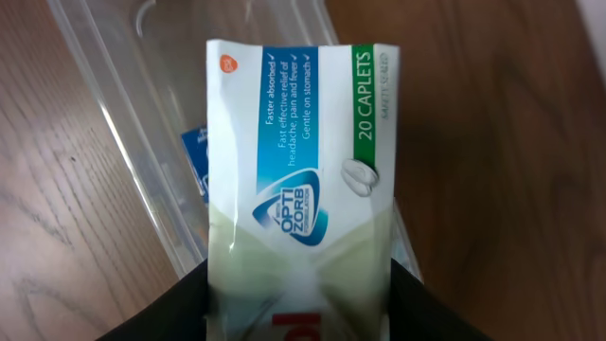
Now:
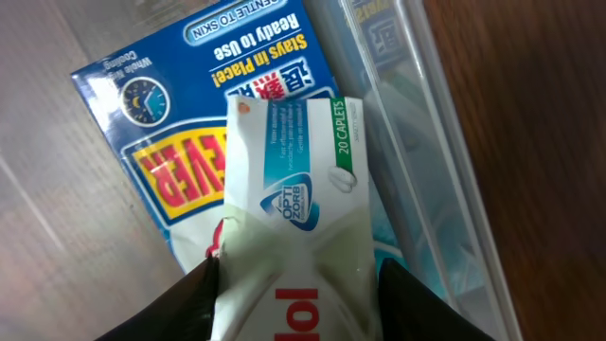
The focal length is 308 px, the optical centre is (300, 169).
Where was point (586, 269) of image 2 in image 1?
[471, 249]
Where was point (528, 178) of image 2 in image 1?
[433, 192]
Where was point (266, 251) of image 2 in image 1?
moved
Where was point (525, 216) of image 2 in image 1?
[434, 215]
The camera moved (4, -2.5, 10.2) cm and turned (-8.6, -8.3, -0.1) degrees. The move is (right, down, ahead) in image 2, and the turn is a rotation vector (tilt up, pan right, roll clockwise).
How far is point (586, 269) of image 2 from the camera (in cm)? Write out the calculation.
Match in image 1: (471, 249)
Lens distortion: small
Without the rotation = (471, 249) rotated by (8.6, 8.3, 0.1) degrees = (529, 207)
Parallax in y = 207 - 269 = -62 px
Pixels from centre = 207 - 169 = 38 px
Depth = (focal length * move down - pixels from centre * move ahead) / parallax = (308 * (-2.5) - 38 * 10.2) / (-62) = (-770 - 387.6) / (-62) = -1157.6 / (-62) = 18.7 cm
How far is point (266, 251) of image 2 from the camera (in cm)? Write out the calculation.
Match in image 1: it moved, so can't triangulate
Depth ≈ 8.7 cm
